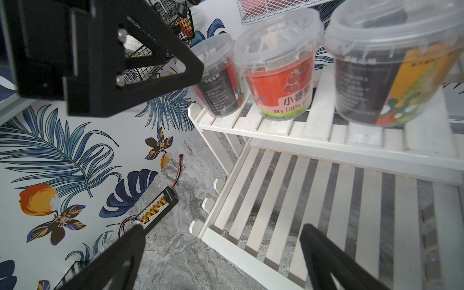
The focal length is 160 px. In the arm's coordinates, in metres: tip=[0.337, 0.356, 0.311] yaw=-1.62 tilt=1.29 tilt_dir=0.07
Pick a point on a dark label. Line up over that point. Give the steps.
Dark label: pixel (215, 87)
Spot straight below the gripper: (273, 280)
Gap right in the picture ≈ -0.002 m
Gap up in the picture ≈ 0.126 m
Picture right, in the arm's axes = (cos(yaw), sin(yaw)) = (cos(-1.62), sin(-1.62)) = (-0.049, -0.999)
Picture up, in the arm's axes = (-sin(yaw), cos(yaw)) = (0.999, -0.049)
Move = gap right × picture right + gap up × picture up = -0.002 × (-0.049, -0.999) + 0.126 × (0.999, -0.049) = (0.126, -0.004) m
New position = tip + move = (0.337, 0.356) + (0.126, -0.004) = (0.463, 0.352) m
Distance to move = √(0.126² + (-0.004)²) = 0.126 m
Already lined up (within 0.02 m)? 0.126 ≥ 0.02, so no
